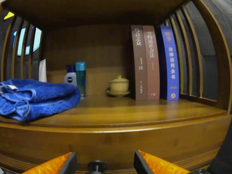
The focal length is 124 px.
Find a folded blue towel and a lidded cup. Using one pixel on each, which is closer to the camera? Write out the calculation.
Folded blue towel: pixel (34, 98), depth ≈ 19.2 cm
Lidded cup: pixel (119, 85), depth ≈ 40.8 cm
Compare the depths: 19.2 < 40.8
Closer to the camera: folded blue towel
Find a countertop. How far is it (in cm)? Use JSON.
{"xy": [125, 111], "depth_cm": 23.5}
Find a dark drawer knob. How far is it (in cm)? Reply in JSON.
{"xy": [95, 173], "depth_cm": 13.4}
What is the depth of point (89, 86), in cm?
50.2
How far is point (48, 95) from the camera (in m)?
0.219
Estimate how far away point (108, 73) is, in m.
0.491
